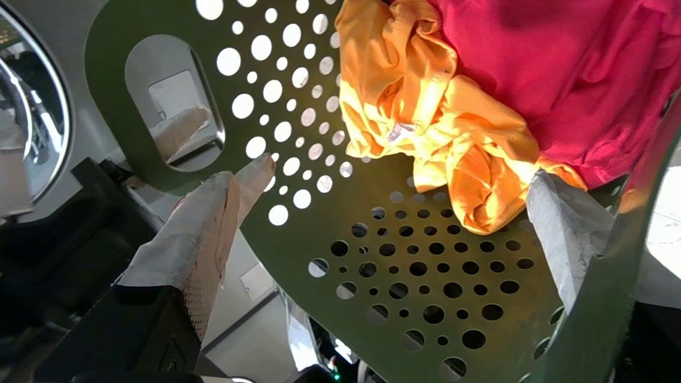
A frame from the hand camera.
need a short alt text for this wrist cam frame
Gripper fingers reaching into a green perforated basket holding orange and pinkish-red cloth.
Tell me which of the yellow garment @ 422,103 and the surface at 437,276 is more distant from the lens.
The surface at 437,276.
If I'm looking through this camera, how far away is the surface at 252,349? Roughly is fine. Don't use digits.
One hundred thirty-seven centimetres.
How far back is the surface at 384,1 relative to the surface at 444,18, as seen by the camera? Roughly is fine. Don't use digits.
Five centimetres.
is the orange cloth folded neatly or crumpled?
The orange cloth is crumpled.
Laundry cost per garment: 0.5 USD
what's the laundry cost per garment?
It's 0.5 USD per garment.
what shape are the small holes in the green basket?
Round to oval
